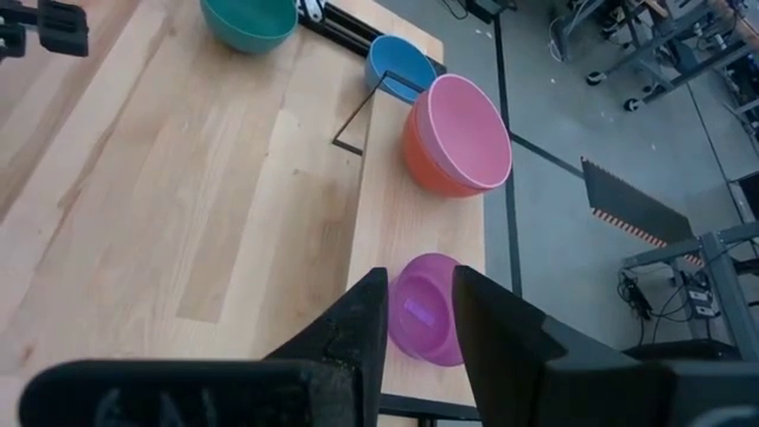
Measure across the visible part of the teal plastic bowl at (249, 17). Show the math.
Actual size ≈ 13.1 cm
Opposite edges: (209, 26), (295, 26)
Size in the image = 295 − 209 = 86 px
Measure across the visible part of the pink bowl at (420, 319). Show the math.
Actual size ≈ 11.0 cm
Opposite edges: (421, 255), (425, 360)
Size in the image = √((425 − 421)² + (360 − 255)²) = 105 px
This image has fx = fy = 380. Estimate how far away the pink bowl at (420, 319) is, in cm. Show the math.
Depth = focal length × actual size / size in the image = 380 × 11.0 / 105 = 39.8 cm
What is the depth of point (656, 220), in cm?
298.7
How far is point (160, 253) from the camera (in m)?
0.461
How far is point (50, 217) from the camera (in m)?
0.418
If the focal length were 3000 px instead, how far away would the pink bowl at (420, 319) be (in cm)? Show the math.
Depth = focal length × actual size / size in the image = 3000 × 11.0 / 105 = 314.3 cm
